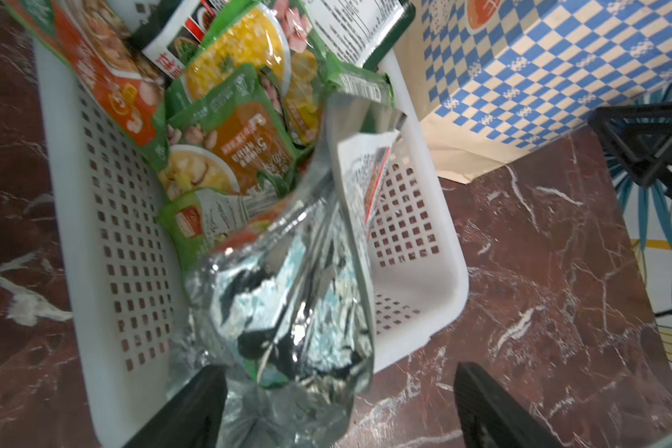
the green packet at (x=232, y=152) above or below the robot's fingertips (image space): above
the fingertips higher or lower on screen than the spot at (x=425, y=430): higher
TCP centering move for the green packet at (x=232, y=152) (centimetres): 8.8 to the left / 2.1 up
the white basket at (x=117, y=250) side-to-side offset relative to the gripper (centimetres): 14.0 to the left
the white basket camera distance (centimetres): 18.2
